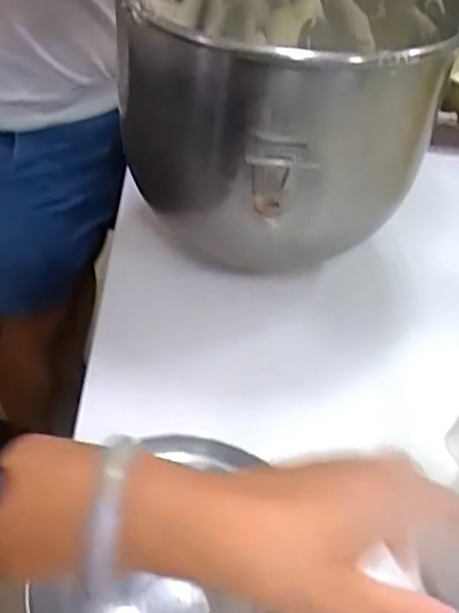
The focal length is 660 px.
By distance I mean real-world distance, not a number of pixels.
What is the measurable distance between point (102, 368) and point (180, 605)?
0.32m

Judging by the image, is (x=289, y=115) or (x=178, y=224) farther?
(x=178, y=224)

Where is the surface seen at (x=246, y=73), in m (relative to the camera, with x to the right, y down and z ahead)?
(0.015, -0.199, 0.570)

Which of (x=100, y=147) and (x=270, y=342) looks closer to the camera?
(x=270, y=342)

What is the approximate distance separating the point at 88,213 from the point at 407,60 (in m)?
0.65

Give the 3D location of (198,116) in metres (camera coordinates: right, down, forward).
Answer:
(-0.030, -0.186, 0.651)

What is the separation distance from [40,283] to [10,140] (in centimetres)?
27.5

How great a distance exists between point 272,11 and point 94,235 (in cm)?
46.6

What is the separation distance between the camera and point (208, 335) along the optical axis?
0.77m

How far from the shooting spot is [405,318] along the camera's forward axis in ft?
2.51

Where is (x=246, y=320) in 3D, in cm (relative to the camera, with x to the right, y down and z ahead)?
(2.0, 1.6, 77.1)

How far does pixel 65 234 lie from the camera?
3.559 ft

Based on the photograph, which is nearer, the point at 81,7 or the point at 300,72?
the point at 300,72

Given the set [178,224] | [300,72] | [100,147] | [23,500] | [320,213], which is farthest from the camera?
[100,147]

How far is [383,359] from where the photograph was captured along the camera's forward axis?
0.77 metres

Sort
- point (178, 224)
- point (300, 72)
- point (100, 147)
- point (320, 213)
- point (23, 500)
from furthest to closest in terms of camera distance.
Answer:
point (100, 147) > point (178, 224) > point (320, 213) > point (300, 72) > point (23, 500)

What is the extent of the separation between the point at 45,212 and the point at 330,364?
54.1cm

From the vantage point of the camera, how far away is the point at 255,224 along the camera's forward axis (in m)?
0.69

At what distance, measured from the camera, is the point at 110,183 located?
3.389ft

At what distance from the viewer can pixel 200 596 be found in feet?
1.68

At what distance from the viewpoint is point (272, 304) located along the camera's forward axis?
769mm

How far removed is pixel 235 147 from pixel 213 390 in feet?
0.97

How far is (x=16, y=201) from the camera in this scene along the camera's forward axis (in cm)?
103.5
